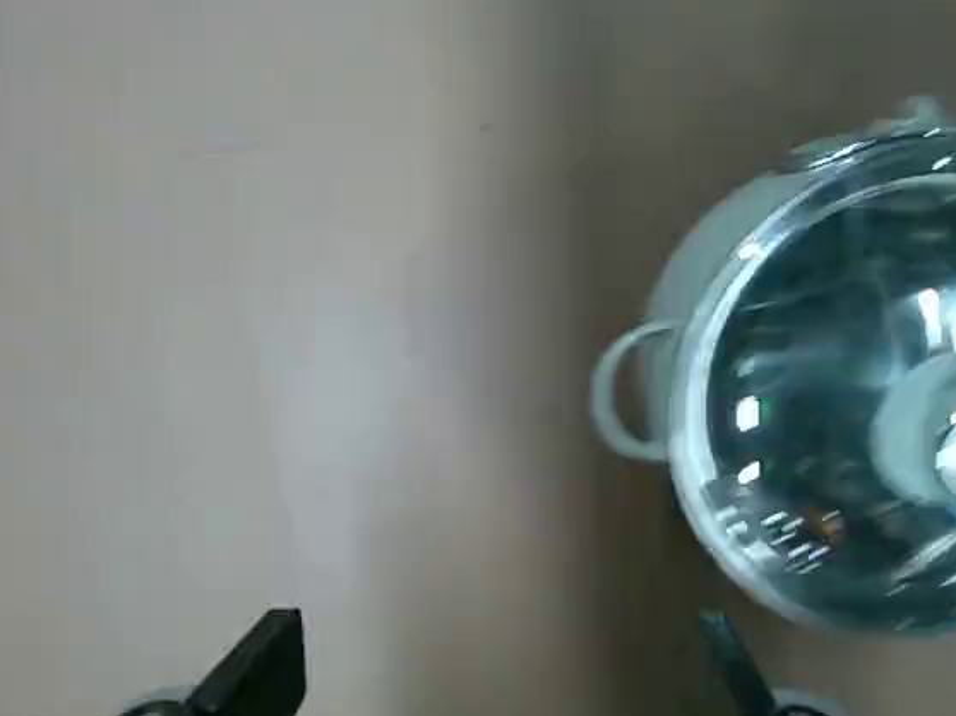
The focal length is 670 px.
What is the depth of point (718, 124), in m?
0.402
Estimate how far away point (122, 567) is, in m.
0.498
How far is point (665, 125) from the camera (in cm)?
40.3
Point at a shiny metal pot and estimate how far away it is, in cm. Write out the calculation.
Position in the image: (855, 345)
Edge pixels: (836, 139), (836, 626)
Size in the image = 626 - 139 = 487 px
Physical size ~ 23.5 cm
Distance = focal length * physical size / size in the image = 670 * 23.5 / 487 = 32.3 cm
